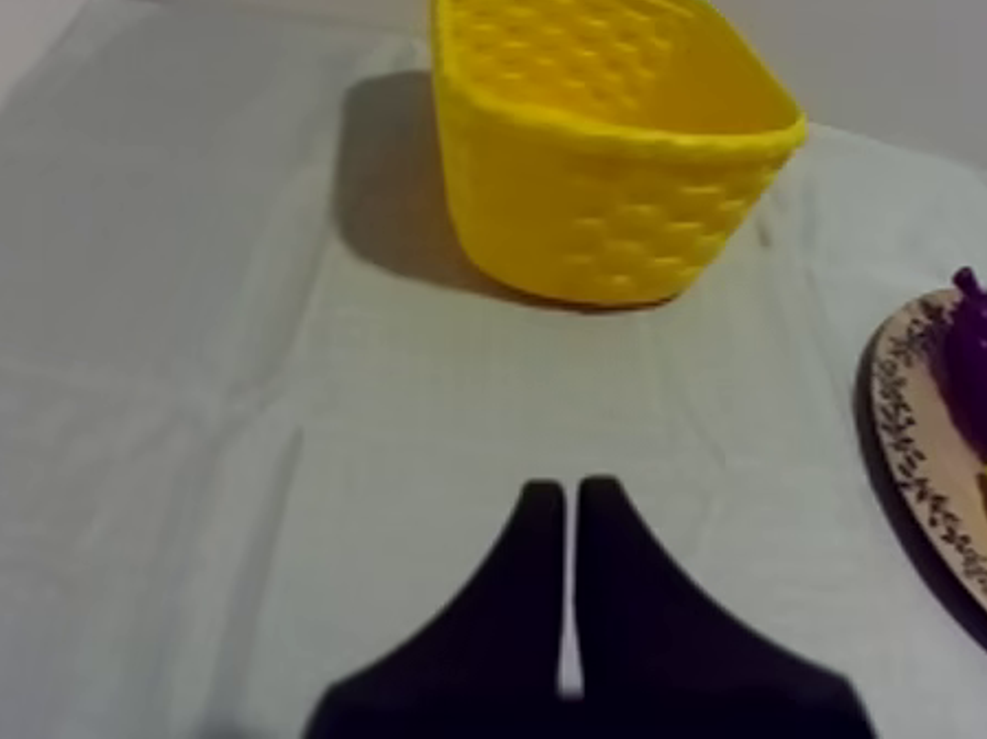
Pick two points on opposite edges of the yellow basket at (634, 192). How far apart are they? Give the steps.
Real span ≈ 17.8 cm
Edges: (440, 130), (803, 130)
Span in the image = 803 - 440 = 363 px
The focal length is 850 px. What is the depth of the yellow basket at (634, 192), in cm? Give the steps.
Depth = focal length * real span / span in the image = 850 * 17.8 / 363 = 41.7 cm
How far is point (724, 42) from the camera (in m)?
0.509
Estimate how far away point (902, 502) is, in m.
0.390
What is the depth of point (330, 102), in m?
0.555
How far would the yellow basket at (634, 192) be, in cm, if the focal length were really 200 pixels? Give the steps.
Depth = focal length * real span / span in the image = 200 * 17.8 / 363 = 9.8 cm
